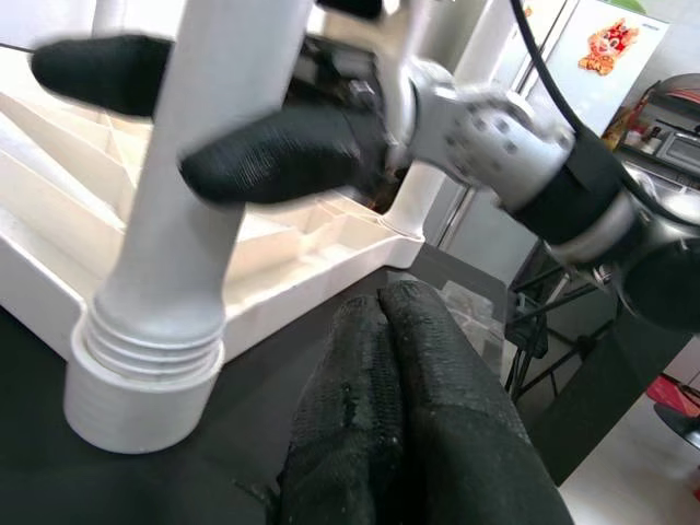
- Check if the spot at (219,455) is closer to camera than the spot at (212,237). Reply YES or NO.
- NO
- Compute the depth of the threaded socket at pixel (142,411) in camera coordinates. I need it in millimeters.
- ~185 mm
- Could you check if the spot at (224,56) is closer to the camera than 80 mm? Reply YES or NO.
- NO
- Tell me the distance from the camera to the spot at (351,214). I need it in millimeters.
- ~507 mm
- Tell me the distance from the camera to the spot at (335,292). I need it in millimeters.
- ~395 mm
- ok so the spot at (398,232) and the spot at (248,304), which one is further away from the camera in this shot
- the spot at (398,232)
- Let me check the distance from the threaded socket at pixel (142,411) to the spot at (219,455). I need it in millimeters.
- ~45 mm
